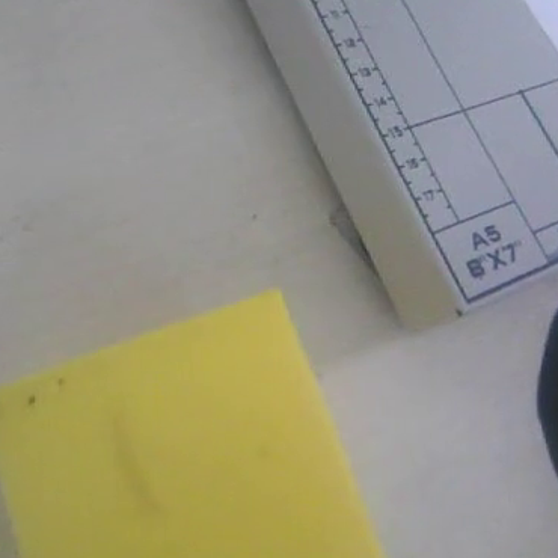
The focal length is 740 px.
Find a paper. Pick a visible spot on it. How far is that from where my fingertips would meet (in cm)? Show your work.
Where the fingertips would meet: at (292, 390), depth ≈ 12.0 cm
Paper: at (172, 459), depth ≈ 13.8 cm
Forward = object depth - fingertip depth = 13.8 - 12.0 = 1.8 cm
Right of the fingertips ≈ -2.2 cm
Down from the fingertips ≈ 1.7 cm
Straight-line distance = sqrt(forward^2 + right^2 + down^2) = sqrt(1.8^2 + (-2.2)^2 + 1.7^2) = 3.3 cm
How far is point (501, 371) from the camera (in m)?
0.23
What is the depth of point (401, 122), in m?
0.21
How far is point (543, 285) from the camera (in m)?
0.24
